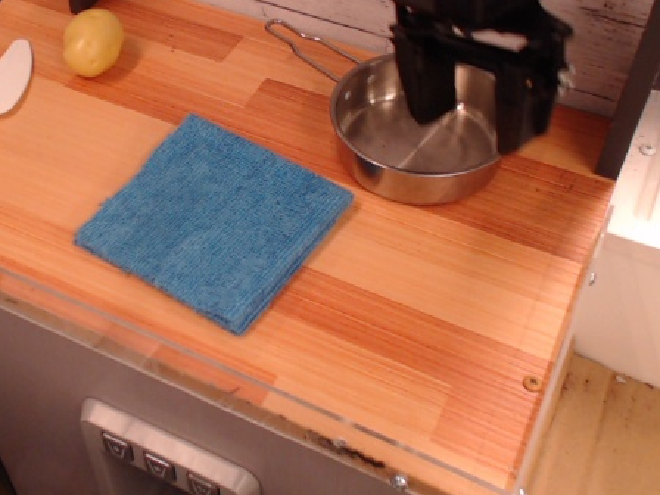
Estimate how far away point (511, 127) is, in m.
0.409
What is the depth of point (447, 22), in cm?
41.1
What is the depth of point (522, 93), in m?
0.394
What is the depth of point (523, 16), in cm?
39.7
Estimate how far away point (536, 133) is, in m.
0.428
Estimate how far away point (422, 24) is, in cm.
44.2
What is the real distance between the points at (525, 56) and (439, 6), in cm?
4.6
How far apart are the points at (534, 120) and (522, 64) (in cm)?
4.0
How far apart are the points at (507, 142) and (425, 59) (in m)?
0.061
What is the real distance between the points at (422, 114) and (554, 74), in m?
0.086
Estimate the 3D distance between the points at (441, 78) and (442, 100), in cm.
1.3
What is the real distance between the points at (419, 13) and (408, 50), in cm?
2.0
